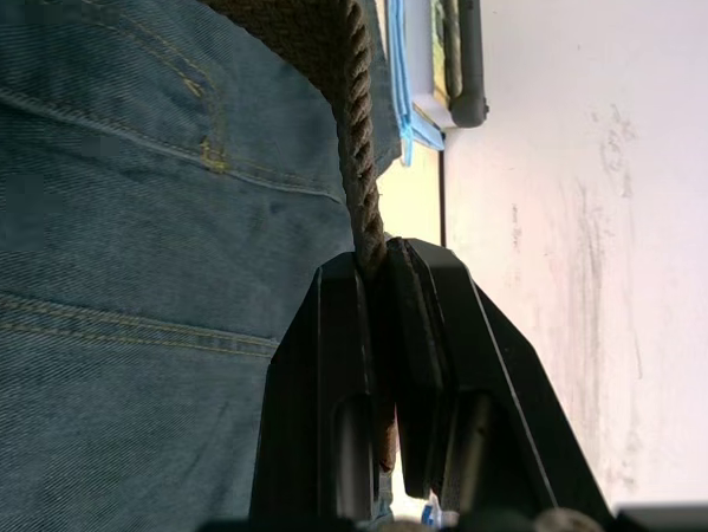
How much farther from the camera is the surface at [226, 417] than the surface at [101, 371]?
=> 0.06 m
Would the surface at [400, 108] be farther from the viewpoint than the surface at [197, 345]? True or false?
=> true
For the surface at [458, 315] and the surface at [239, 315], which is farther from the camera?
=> the surface at [239, 315]
